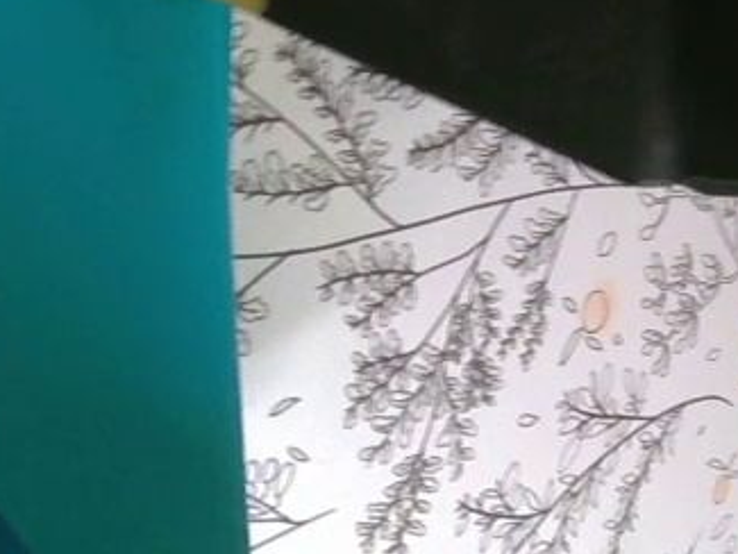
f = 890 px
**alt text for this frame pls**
A plain flat panel beside a pale surface printed with leafy branches, with a dark area above.

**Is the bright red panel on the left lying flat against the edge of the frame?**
The panel on the left is teal, not red, and it does run along the left edge of the frame.

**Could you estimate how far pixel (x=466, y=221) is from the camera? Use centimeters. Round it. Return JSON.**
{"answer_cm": 15}

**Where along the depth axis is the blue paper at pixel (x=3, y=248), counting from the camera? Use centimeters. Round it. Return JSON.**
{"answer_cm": 10}

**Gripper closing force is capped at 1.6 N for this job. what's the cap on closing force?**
1.6 N

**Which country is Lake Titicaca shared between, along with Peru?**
Lake Titicaca is shared between Peru and Bolivia.

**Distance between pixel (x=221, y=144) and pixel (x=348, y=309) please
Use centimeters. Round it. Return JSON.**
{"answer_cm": 3}

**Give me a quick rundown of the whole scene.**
A flat teal panel fills the left side of the view. Next to it is a whitish surface printed with grey branches, leaves and a few pale orange spots. The upper right is black, and a bit of something yellow shows at the top edge.

